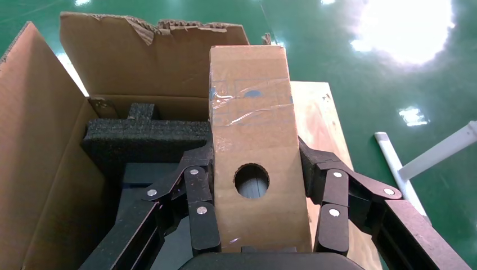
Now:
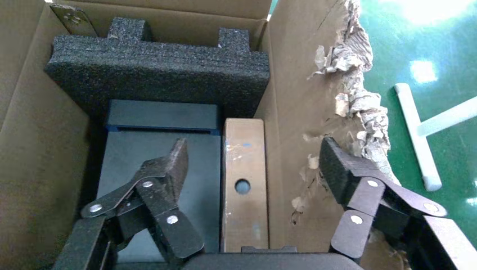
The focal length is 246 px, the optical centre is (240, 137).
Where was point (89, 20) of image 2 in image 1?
[114, 107]
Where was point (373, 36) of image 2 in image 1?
[349, 93]
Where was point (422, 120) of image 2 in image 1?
[403, 164]
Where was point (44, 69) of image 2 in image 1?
[80, 144]
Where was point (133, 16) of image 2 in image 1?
[145, 102]
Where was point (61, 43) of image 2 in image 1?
[94, 124]
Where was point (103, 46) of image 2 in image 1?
[124, 125]
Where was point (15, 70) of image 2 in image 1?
[63, 146]
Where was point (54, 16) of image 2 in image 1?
[90, 105]
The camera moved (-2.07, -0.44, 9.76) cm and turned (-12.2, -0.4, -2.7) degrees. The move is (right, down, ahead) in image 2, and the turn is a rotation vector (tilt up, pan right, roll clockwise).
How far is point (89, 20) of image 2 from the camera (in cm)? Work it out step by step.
In image 1: (114, 107)
Lens distortion: small
With the camera's turn undone = (114, 107) rotated by (12.2, 0.4, 2.7) degrees = (112, 45)
Disparity in y = 45 − 20 = 25 px
Pixels from centre = 45 − 137 = -92 px
Depth = (focal length × move down − pixels from centre × move ahead) ÷ disparity = (246 × (-0.44) − (-92) × 9.76) ÷ 25 = (-108.24 − (-897.92)) ÷ 25 = 789.68 ÷ 25 = 31.6 cm
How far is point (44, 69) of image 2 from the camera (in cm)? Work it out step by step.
In image 1: (80, 144)
Lens distortion: small
With the camera's turn undone = (80, 144) rotated by (12.2, 0.4, 2.7) degrees = (80, 83)
Disparity in x = 80 − 44 = 36 px
Pixels from centre = 80 − 240 = -160 px
Depth = (focal length × move right − pixels from centre × move ahead) ÷ disparity = (246 × (-2.07) − (-160) × 9.76) ÷ 36 = (-509.22 − (-1561.6)) ÷ 36 = 1052.38 ÷ 36 = 29.2 cm
